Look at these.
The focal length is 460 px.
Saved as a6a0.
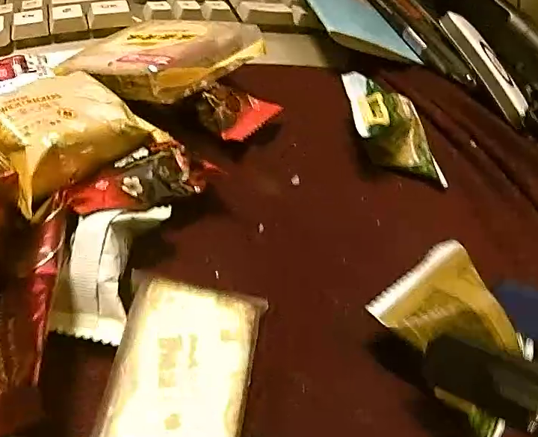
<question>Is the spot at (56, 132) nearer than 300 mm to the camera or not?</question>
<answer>Yes</answer>
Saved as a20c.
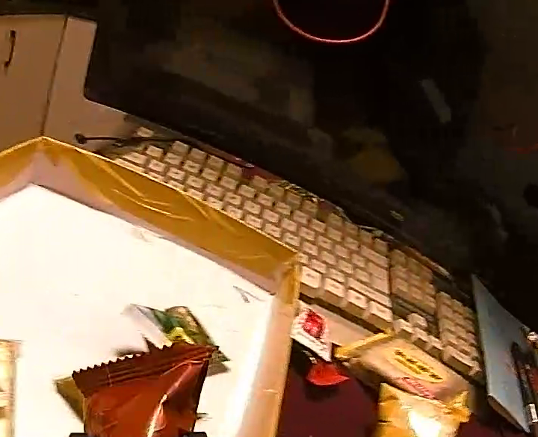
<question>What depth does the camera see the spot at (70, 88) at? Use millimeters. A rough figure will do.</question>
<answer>1608</answer>
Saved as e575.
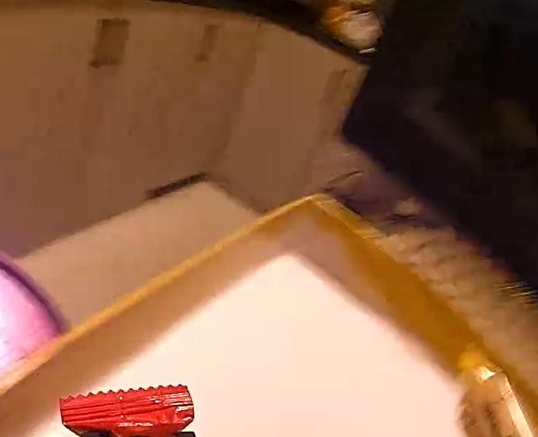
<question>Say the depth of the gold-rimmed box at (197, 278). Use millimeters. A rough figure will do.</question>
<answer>201</answer>
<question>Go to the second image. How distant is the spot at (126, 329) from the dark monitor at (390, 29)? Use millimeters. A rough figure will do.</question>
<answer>357</answer>
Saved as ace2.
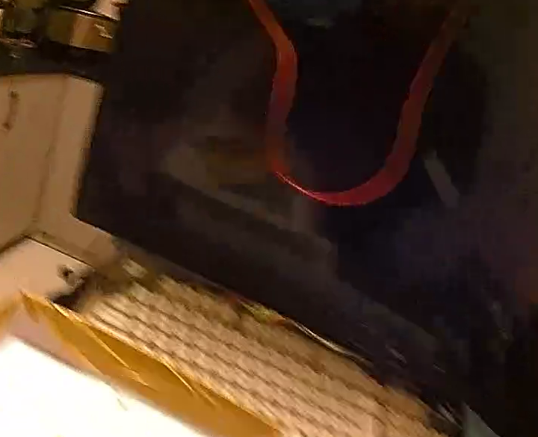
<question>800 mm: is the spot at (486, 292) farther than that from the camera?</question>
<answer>No</answer>
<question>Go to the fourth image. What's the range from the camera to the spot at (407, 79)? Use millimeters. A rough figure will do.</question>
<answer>360</answer>
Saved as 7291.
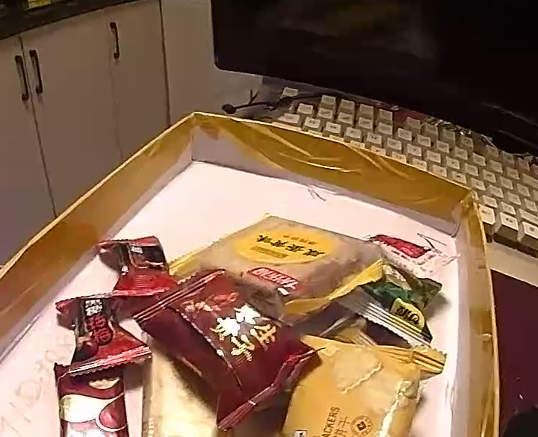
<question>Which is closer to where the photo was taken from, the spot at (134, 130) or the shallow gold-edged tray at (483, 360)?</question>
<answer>shallow gold-edged tray at (483, 360)</answer>
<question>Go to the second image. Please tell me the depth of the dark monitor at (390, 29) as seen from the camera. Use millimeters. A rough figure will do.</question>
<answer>408</answer>
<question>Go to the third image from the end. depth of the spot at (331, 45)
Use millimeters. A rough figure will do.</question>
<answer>1528</answer>
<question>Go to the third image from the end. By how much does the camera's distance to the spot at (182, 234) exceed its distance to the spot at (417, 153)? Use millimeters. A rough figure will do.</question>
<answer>1151</answer>
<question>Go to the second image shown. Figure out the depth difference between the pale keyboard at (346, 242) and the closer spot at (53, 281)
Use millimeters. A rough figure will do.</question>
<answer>194</answer>
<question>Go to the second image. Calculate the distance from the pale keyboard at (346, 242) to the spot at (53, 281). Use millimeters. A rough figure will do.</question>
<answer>288</answer>
